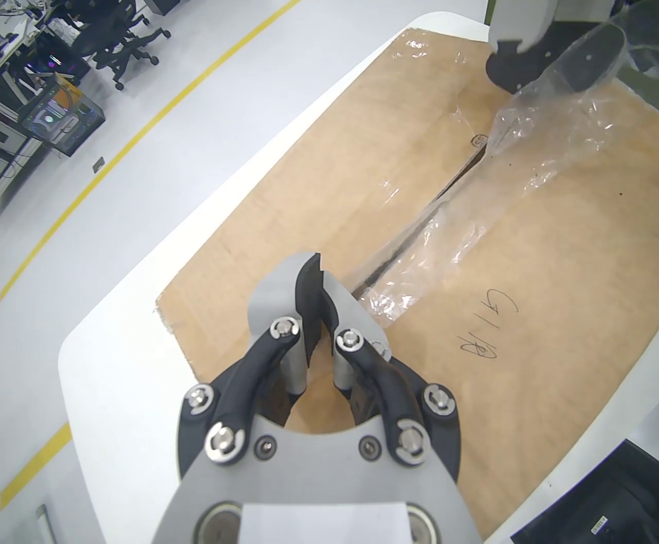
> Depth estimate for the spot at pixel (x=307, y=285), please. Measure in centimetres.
About 11.0 centimetres.
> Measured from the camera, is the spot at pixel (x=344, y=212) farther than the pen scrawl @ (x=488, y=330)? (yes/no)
Yes.
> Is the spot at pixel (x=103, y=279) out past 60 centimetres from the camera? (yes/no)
Yes.
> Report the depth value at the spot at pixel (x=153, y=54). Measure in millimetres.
About 2014 millimetres.
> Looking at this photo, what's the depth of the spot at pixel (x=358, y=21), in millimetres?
About 1383 millimetres.
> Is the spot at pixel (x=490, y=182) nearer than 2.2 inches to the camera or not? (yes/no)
No.
